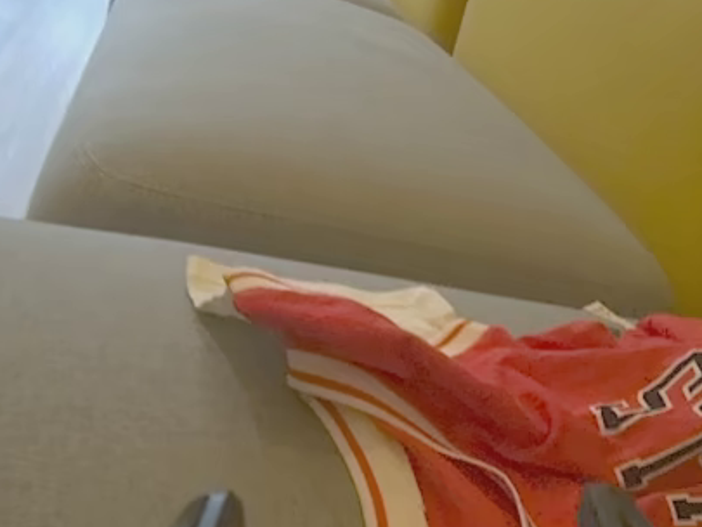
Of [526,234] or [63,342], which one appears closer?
[63,342]

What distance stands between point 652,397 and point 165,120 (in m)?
0.512

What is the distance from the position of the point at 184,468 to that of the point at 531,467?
0.133 meters

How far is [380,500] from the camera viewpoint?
0.285 m

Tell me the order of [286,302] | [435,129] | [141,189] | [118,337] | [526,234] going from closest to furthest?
[286,302] < [118,337] < [141,189] < [526,234] < [435,129]

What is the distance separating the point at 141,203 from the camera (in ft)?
2.171

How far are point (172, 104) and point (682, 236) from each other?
0.506 meters

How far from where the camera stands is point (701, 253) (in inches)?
32.79

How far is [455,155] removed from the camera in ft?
2.856

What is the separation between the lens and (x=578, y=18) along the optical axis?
1224mm

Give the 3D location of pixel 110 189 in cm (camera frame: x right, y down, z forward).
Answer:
(-17.7, -5.2, 66.6)

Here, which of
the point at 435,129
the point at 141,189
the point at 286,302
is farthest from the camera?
the point at 435,129

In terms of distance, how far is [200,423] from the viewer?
12.18 inches

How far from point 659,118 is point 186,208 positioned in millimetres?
563

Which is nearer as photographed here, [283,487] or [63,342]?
[283,487]

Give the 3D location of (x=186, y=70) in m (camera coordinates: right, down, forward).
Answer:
(-0.159, -0.184, 0.898)

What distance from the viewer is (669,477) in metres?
0.317

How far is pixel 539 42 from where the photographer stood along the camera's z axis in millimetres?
1329

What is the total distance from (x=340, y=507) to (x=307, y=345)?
0.217 feet

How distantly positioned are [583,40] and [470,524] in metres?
1.030

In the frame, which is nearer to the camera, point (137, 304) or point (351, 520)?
point (351, 520)

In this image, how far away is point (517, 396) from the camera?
0.329 m

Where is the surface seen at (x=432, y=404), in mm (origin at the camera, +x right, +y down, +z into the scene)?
(32, 54, 325)
